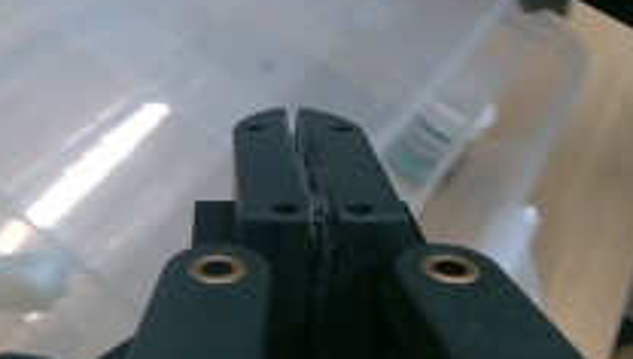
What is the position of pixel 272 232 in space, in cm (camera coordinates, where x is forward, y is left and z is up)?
(8.7, 0.6, -0.7)

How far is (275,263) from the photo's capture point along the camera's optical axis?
0.288 ft

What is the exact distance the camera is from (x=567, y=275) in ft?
1.272

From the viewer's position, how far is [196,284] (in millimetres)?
75

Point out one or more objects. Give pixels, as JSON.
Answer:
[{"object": "box", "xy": [59, 68]}]

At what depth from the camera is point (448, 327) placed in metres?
0.069

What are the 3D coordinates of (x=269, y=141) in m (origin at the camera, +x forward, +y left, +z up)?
(0.115, 0.009, 0.007)

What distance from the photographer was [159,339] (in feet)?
0.214

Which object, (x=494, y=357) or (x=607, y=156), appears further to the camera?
(x=607, y=156)

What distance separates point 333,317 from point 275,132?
43 millimetres

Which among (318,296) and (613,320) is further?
(613,320)

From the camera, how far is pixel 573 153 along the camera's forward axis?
454 mm

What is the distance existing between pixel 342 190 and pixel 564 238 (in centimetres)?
34.1

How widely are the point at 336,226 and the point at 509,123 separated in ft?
1.217

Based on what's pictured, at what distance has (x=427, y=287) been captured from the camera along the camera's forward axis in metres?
0.077

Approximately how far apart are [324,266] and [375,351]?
0.013 m

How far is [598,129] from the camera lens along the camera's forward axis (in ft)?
1.564

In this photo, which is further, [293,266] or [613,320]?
[613,320]
